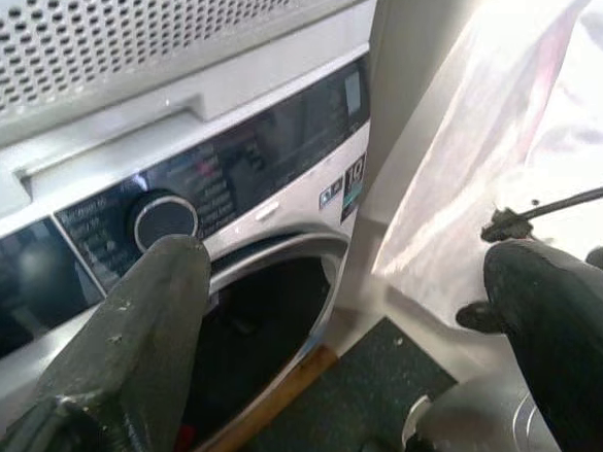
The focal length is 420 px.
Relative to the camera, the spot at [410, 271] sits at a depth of 23.2 in.
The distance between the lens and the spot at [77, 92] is 8.4 in.
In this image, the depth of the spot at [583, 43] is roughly 13.3 in.
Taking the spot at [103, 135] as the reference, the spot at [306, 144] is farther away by 6.4 in.
